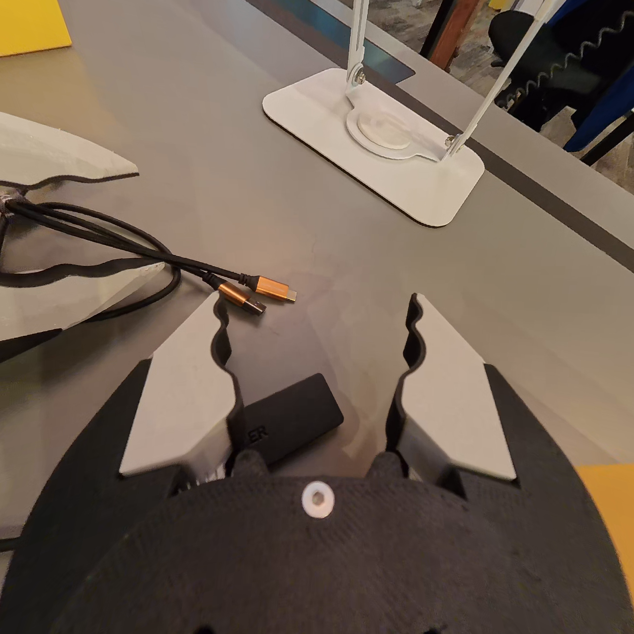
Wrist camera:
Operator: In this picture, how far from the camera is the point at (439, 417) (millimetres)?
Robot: 69 millimetres.
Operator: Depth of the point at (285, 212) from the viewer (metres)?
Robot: 0.217 metres.
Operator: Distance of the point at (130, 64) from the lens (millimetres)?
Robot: 250 millimetres.
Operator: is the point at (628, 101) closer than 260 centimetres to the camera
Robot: Yes.
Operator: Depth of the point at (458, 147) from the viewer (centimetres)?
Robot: 27.4 centimetres.
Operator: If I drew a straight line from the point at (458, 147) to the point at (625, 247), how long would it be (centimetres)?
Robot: 24.2 centimetres.
